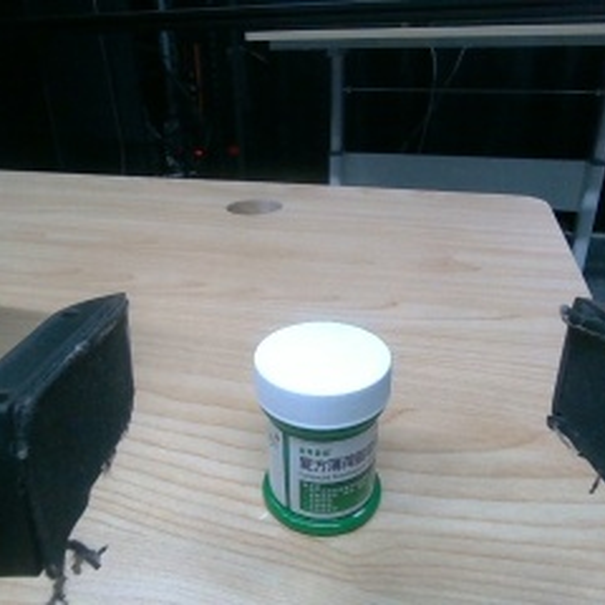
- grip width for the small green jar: 1.2 inches
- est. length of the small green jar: 2.6 inches
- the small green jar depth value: 6.3 inches
